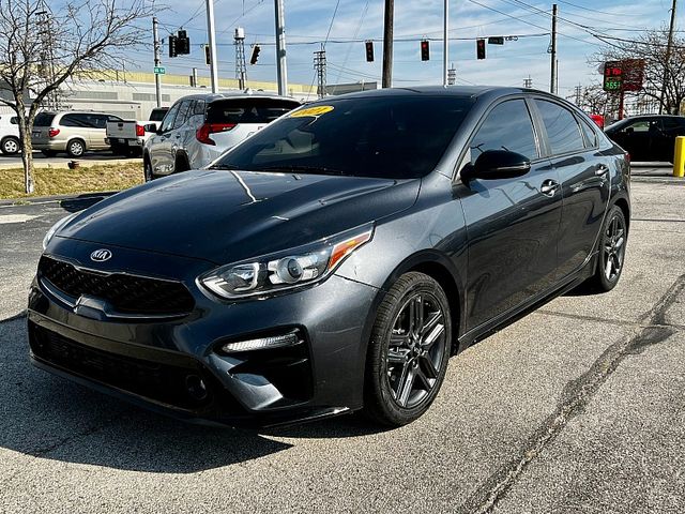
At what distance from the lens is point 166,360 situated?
2.64m

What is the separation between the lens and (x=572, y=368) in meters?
3.88

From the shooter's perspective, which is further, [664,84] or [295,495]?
[664,84]

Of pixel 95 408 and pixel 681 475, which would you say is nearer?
pixel 681 475

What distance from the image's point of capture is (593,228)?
4.93 meters

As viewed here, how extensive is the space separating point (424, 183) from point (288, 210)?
0.75 metres

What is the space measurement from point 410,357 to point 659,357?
6.02 ft

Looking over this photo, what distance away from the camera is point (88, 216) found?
11.4 ft

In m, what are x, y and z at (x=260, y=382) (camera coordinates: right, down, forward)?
(-0.32, 0.49, 2.61)

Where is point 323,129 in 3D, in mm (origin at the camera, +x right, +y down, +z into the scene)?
(-117, -802, 4242)

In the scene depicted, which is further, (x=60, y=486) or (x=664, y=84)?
(x=664, y=84)

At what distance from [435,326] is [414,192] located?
658mm

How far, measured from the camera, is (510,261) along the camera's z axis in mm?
3797

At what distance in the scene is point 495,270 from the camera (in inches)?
144

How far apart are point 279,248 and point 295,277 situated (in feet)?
0.47

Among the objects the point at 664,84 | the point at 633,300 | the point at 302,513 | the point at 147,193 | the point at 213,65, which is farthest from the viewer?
the point at 664,84

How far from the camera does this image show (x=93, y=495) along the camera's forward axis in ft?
8.48

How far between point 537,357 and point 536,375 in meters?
0.30

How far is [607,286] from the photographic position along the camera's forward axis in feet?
17.9

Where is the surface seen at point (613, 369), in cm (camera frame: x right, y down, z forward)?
(154, 64, 384)

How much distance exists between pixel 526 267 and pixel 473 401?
3.11ft

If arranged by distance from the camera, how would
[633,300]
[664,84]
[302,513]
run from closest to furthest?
[302,513] < [633,300] < [664,84]

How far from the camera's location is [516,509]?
8.16ft
